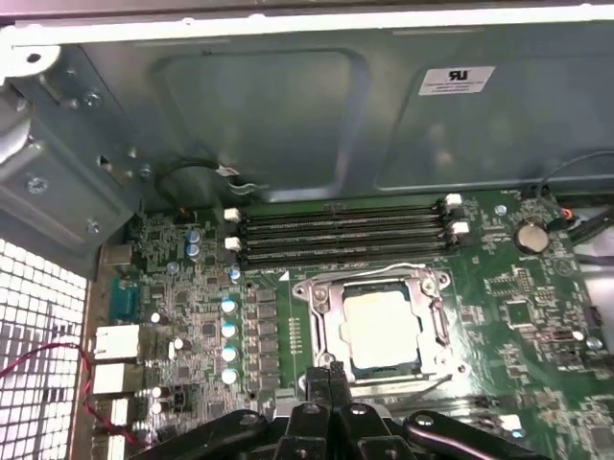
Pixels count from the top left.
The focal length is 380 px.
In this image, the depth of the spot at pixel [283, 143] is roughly 21 cm.
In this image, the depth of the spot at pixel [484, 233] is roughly 26 cm.
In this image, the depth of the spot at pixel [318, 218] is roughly 26 cm.
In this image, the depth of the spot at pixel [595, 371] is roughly 23 cm.
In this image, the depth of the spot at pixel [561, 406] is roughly 22 cm.
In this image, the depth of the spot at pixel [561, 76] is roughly 17 cm.
